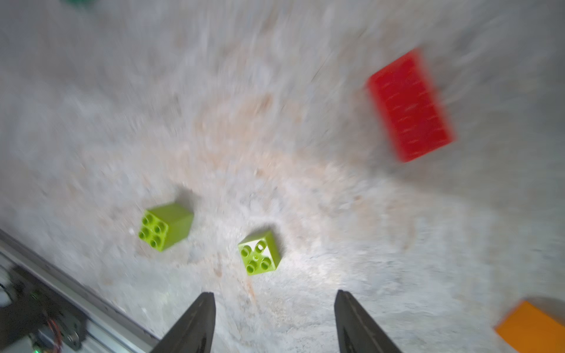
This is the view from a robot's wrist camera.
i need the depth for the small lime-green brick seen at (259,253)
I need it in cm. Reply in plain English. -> Judging by eye, the small lime-green brick seen at (259,253) is 19.2 centimetres from the camera.
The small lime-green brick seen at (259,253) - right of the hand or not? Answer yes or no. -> No
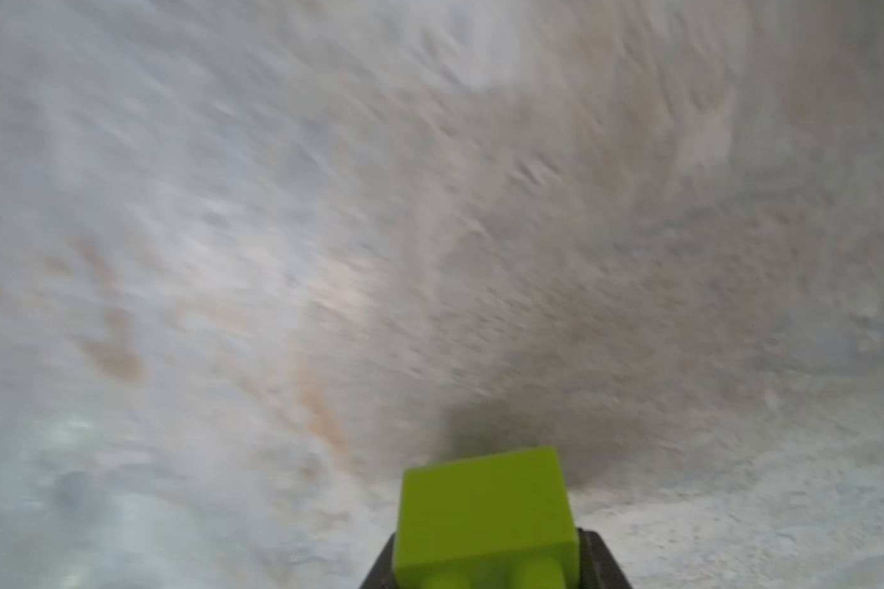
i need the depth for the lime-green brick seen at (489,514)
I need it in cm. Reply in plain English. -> Judging by eye, the lime-green brick seen at (489,514) is 7.8 centimetres from the camera.
